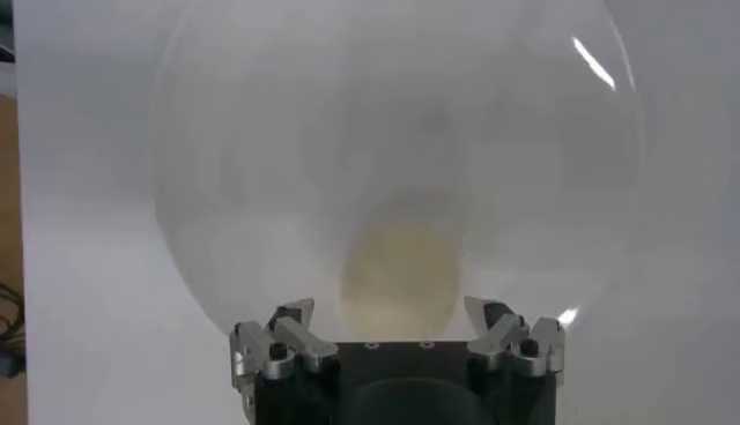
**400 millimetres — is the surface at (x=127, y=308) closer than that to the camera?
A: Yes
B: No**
A

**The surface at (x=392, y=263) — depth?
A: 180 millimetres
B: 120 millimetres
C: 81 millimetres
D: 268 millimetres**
D

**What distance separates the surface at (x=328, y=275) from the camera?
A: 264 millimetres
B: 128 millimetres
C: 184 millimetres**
A

